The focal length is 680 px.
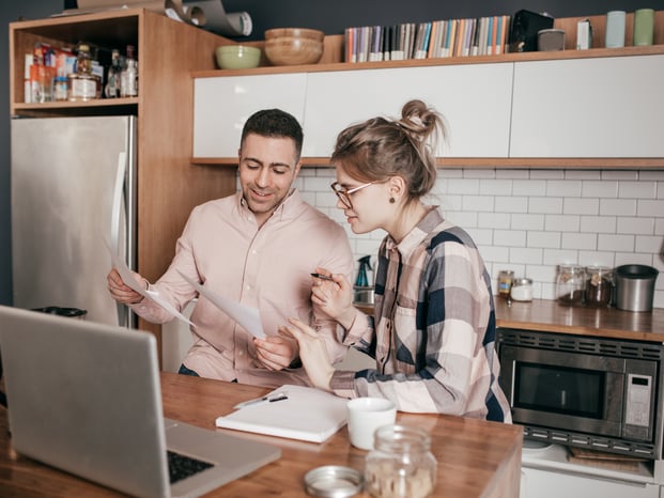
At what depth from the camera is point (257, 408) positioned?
154 cm

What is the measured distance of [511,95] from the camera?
322cm

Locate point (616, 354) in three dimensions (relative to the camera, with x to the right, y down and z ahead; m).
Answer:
(1.17, 0.43, 2.78)

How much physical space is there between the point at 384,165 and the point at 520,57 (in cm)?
175

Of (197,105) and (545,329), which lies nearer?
(545,329)

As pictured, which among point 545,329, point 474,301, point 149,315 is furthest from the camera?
point 545,329

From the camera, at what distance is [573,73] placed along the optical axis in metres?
3.12

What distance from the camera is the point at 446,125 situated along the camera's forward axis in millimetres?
3368

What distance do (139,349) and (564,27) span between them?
10.1ft

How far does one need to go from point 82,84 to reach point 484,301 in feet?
9.75

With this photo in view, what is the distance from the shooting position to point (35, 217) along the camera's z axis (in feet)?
12.6

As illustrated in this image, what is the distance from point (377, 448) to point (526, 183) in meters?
2.72

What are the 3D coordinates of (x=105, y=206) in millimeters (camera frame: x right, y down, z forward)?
(-1204, -224, 3618)

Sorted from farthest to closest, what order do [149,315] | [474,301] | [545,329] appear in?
[545,329] > [149,315] > [474,301]

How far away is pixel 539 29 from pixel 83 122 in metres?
2.40

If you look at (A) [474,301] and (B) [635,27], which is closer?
(A) [474,301]

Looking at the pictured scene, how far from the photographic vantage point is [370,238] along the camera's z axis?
12.9ft

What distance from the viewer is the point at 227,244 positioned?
2518 mm

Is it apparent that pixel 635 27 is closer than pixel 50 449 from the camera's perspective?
No

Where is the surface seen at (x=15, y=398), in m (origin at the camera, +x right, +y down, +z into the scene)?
(-0.57, 0.27, 1.23)

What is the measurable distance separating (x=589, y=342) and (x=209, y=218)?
1638mm

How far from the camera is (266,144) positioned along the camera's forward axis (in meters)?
2.36

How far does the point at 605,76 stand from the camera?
307 centimetres
